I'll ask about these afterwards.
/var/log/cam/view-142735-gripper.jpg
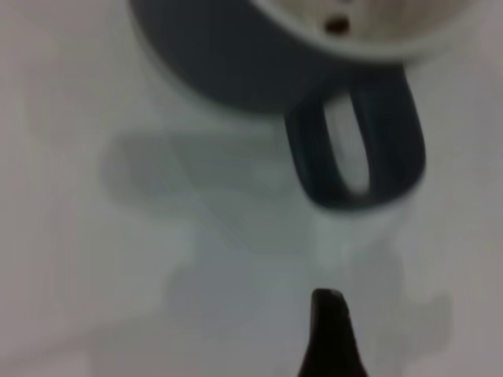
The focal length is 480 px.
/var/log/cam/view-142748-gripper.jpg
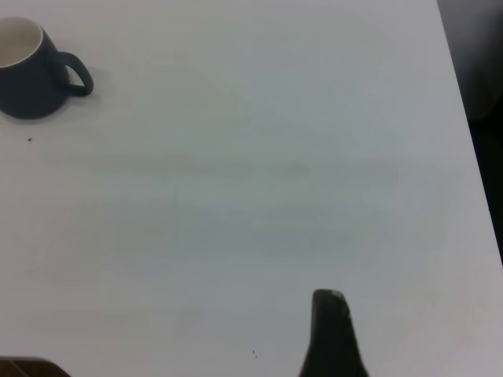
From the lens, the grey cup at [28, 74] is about twenty inches away.
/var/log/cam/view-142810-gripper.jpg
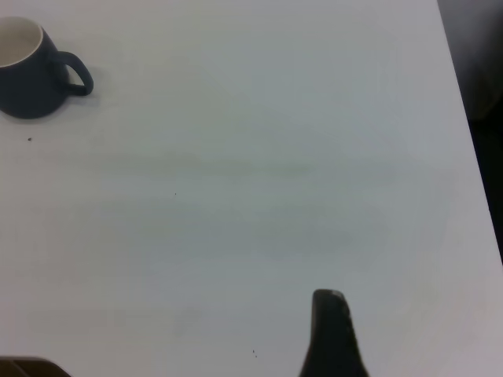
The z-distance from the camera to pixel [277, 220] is twenty inches.
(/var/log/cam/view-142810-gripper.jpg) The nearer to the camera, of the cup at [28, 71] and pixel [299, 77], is the cup at [28, 71].
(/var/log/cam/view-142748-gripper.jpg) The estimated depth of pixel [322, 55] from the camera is twenty-four inches.
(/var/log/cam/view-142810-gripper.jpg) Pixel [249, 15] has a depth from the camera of twenty-five inches.
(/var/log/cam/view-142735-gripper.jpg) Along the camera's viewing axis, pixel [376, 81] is eight inches out.
